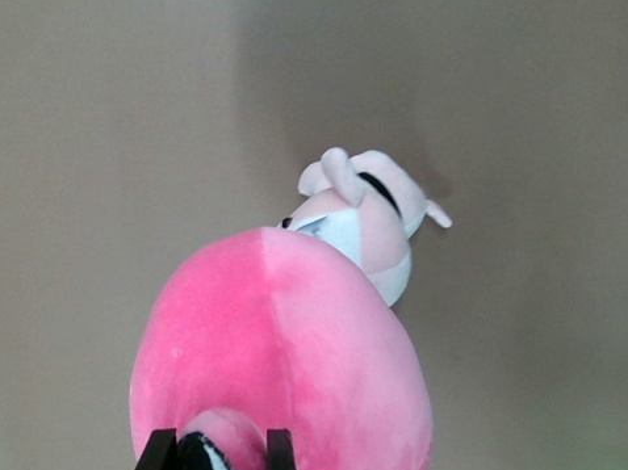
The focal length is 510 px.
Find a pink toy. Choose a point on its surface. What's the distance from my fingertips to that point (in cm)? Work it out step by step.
Where the fingertips would meet: pixel (220, 456), depth ≈ 16.4 cm
Pink toy: pixel (269, 335), depth ≈ 17.0 cm
Ahead = object depth - fingertip depth = 17.0 - 16.4 = 0.6 cm
Right of the fingertips ≈ 1.6 cm
Down from the fingertips ≈ -3.8 cm
Distance = sqrt(ahead^2 + right^2 + down^2) = sqrt(0.6^2 + 1.6^2 + (-3.8)^2) = 4.2 cm
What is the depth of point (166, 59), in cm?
46.6
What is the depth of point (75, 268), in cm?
54.9
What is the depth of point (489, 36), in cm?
44.4
